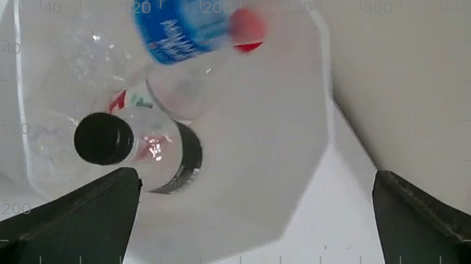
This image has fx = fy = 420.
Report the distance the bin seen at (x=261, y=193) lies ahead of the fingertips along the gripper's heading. 0.086 metres
